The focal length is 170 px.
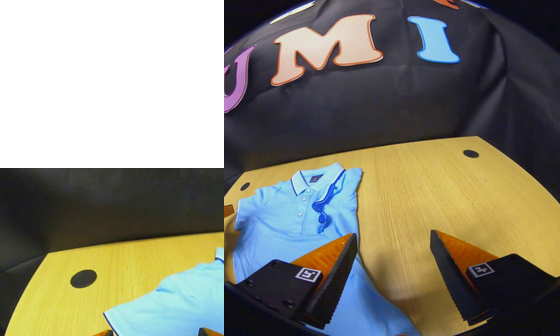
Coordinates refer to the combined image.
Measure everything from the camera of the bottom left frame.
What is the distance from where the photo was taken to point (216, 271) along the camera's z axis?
0.236 meters

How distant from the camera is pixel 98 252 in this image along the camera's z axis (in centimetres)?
37.0

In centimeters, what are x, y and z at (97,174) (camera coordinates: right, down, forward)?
(-3.9, -17.4, 29.5)

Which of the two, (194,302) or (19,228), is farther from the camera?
(19,228)

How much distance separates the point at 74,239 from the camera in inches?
15.42

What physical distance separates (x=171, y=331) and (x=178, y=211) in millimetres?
289

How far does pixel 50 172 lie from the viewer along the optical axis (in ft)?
0.942

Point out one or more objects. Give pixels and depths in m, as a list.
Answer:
- yellow wooden table (59, 319): 0.220 m

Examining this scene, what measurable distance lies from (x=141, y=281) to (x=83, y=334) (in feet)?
0.432

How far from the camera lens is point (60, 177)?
0.970 ft

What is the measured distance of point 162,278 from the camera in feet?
0.839

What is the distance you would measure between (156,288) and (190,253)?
0.129 m

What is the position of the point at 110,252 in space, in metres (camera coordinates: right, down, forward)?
(-0.003, 0.002, 0.360)

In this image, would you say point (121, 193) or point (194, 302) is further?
point (121, 193)

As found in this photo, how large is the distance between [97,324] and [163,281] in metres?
0.122

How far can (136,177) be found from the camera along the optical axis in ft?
0.976

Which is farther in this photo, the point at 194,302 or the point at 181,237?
the point at 181,237

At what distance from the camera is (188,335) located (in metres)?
0.152
